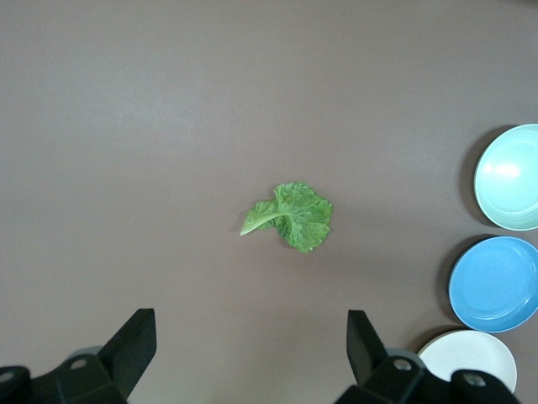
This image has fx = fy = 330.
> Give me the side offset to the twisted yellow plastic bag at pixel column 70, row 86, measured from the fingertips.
No twisted yellow plastic bag visible.
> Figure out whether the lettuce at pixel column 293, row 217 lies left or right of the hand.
Right.
